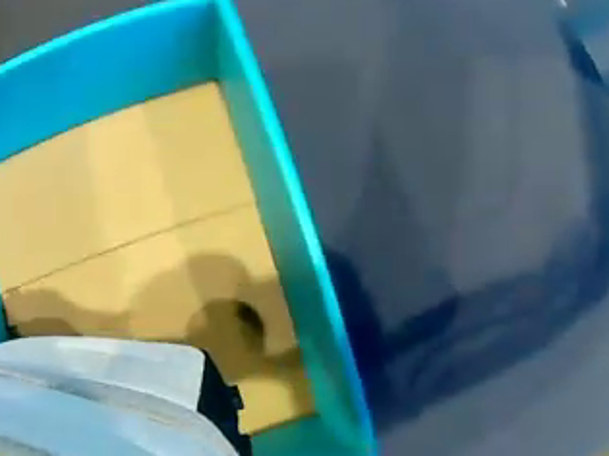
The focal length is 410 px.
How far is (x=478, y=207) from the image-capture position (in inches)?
17.46

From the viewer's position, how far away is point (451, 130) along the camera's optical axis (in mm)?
457

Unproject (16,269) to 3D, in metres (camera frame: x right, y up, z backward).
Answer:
(-0.287, -0.026, -0.336)

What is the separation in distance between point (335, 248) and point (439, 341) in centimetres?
14.8

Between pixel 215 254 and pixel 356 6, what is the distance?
36.4 centimetres

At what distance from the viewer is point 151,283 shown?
0.360 meters

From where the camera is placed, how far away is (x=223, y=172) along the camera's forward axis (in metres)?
0.391

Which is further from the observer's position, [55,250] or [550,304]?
[550,304]

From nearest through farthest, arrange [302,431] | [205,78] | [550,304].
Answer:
[302,431]
[205,78]
[550,304]

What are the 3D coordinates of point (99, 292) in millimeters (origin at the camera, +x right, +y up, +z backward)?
(-193, -54, -349)

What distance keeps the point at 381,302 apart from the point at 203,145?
235 millimetres

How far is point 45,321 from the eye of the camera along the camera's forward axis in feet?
1.094

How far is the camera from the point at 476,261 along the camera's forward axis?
0.430m

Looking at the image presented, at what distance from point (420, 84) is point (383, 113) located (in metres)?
0.072

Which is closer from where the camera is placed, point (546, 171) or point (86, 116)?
point (86, 116)

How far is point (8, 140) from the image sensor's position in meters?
0.332

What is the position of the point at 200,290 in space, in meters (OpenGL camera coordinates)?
(-0.096, -0.057, -0.366)

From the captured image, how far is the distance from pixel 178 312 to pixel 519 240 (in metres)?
0.391

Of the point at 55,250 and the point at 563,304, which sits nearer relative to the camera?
the point at 55,250

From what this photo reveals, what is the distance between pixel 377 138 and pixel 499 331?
253mm

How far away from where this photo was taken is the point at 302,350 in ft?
1.187

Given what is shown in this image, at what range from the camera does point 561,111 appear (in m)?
0.510

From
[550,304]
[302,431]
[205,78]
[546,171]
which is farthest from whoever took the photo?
[546,171]
